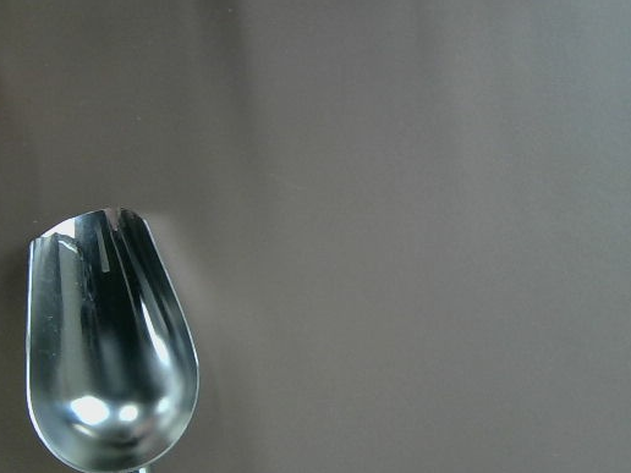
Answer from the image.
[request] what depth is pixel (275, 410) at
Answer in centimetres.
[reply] From where the picture was taken, pixel (275, 410) is about 35.3 centimetres away.
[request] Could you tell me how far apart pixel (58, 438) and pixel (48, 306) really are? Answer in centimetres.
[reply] From pixel (58, 438) to pixel (48, 306) it is 7.4 centimetres.
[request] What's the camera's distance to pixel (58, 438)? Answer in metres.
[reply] Pixel (58, 438) has a depth from the camera of 0.311 metres.
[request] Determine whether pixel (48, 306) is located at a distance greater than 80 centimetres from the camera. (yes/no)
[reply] no
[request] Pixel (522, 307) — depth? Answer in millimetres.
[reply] Seen from the camera, pixel (522, 307) lies at a depth of 350 millimetres.
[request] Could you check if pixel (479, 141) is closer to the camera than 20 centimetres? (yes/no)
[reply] no
